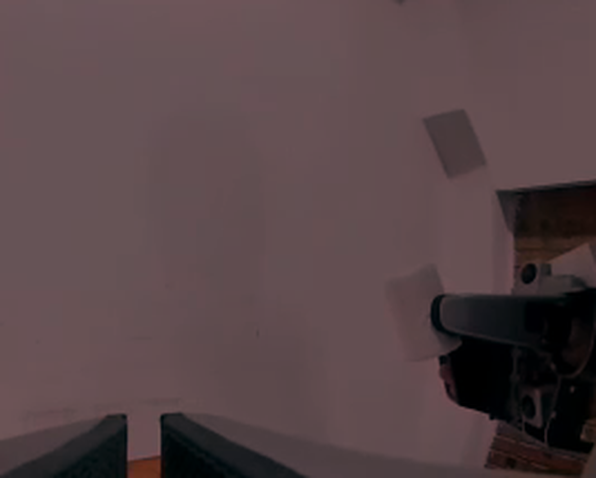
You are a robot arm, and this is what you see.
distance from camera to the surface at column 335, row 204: 83.6 cm.
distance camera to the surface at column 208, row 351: 58.5 cm.
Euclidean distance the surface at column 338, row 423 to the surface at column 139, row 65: 91.3 cm.
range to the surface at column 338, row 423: 83.9 cm.
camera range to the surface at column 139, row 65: 51.0 cm.
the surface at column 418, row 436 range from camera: 115.3 cm.
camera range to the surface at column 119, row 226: 47.6 cm.
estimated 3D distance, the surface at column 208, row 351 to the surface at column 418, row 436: 94.7 cm.
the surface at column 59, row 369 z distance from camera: 39.5 cm.
